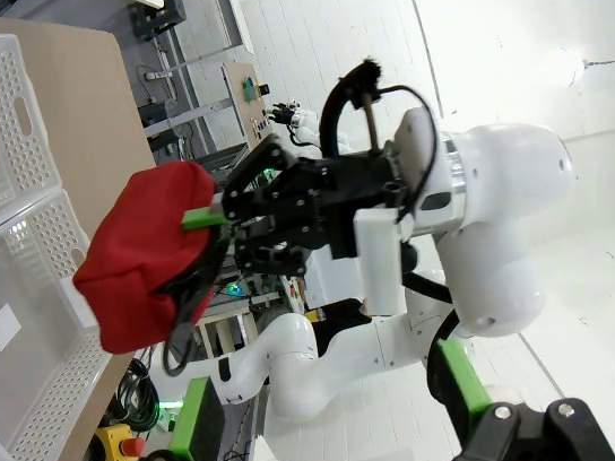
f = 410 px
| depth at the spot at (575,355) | 2.54 meters |
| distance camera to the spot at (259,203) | 0.33 meters |
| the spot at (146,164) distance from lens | 0.83 meters |
